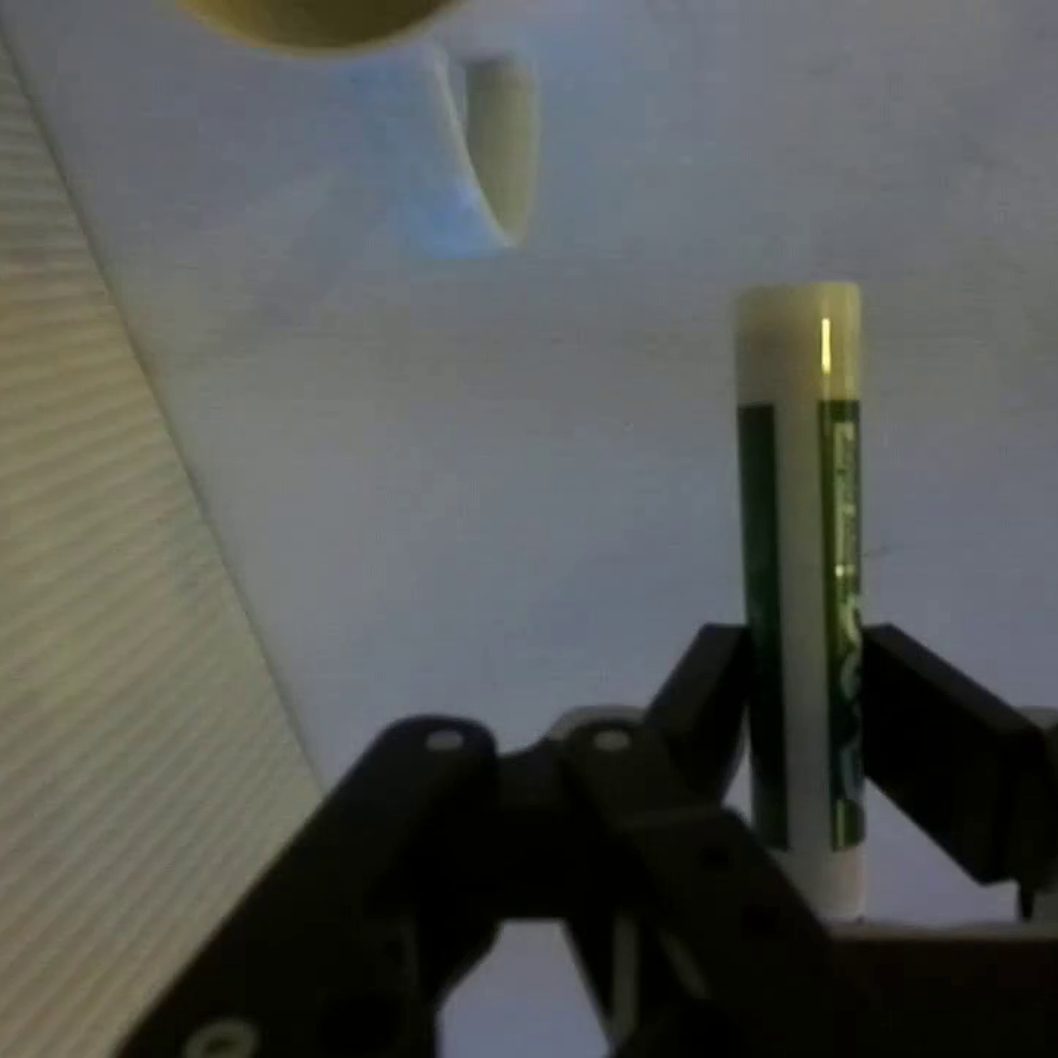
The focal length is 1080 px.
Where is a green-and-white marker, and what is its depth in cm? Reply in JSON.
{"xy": [797, 321], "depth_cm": 14.5}
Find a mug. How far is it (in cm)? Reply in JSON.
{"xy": [404, 41], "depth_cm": 16.4}
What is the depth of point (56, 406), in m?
0.273
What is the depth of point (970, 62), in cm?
24.6
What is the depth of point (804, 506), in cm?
14.7
